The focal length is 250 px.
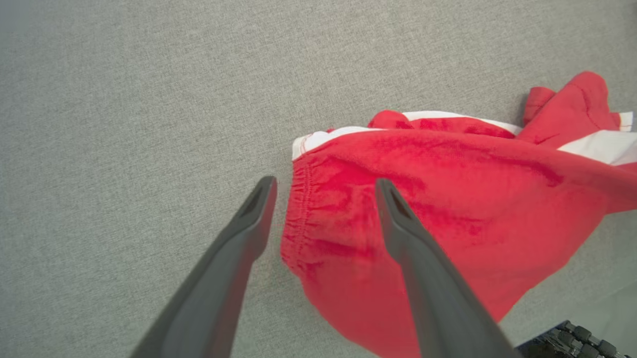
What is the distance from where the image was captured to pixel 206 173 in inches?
7.57

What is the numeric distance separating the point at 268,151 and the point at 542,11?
0.285 meters

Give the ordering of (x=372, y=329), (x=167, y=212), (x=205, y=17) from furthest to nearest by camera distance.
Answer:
(x=205, y=17), (x=167, y=212), (x=372, y=329)

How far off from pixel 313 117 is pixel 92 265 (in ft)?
0.684

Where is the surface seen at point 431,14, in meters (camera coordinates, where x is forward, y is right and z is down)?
(0.210, 0.101, -0.147)

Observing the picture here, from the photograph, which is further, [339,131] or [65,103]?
[65,103]

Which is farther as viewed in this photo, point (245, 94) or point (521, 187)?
point (245, 94)

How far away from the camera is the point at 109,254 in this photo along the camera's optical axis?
0.186 m

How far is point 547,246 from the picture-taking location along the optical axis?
0.150 m

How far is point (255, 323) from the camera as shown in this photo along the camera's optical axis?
0.606 ft

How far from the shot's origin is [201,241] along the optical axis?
187 mm

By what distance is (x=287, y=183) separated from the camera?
192mm

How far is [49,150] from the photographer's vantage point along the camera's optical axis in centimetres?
19.7

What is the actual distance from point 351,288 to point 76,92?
27.5 centimetres

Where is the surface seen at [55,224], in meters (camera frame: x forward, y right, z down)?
(0.189, -0.212, 0.037)

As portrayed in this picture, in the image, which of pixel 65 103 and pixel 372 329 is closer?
pixel 372 329

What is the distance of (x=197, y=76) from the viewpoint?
0.203 m

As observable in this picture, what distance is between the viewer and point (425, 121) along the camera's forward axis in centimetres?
18.0

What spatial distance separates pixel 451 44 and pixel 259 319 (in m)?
0.275

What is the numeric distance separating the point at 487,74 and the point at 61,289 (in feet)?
1.277

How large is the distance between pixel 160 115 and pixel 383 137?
17.9 centimetres

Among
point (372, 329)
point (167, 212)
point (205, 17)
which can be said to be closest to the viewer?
point (372, 329)

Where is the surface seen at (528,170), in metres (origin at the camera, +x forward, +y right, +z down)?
(0.147, 0.129, -0.005)
